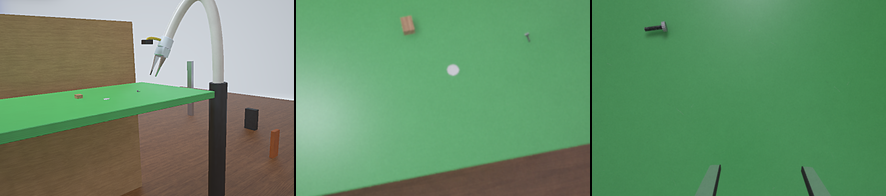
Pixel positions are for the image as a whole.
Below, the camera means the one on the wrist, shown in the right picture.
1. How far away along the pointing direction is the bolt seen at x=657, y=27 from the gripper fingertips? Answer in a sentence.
The approach depth from the fingertips to the bolt seen at x=657, y=27 is about 3.8in.
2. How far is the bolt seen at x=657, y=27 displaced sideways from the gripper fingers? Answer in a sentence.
The left-right offset of the bolt seen at x=657, y=27 with respect to the end effector is 3.9in to the left.
